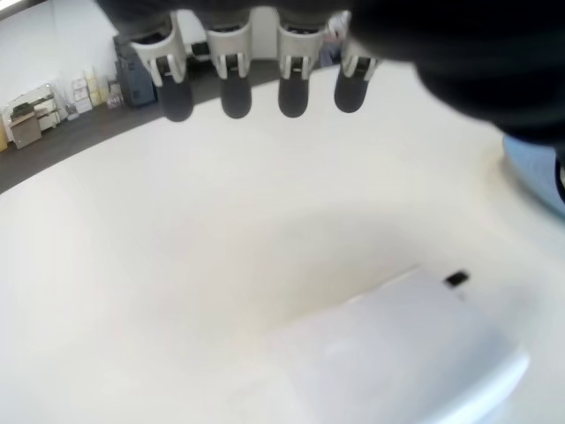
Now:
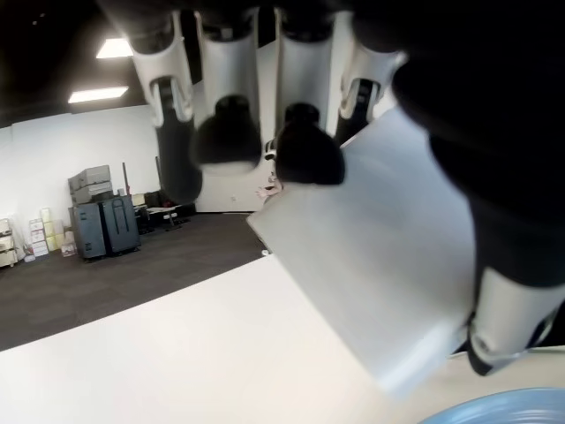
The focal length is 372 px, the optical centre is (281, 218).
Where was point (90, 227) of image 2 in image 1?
[138, 76]
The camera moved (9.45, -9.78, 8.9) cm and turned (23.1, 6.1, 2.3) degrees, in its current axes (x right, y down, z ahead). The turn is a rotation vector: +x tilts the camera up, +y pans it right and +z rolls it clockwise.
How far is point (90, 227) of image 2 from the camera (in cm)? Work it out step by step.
In image 1: (138, 76)
Lens distortion: too large to triangulate
Depth ≈ 411.0 cm
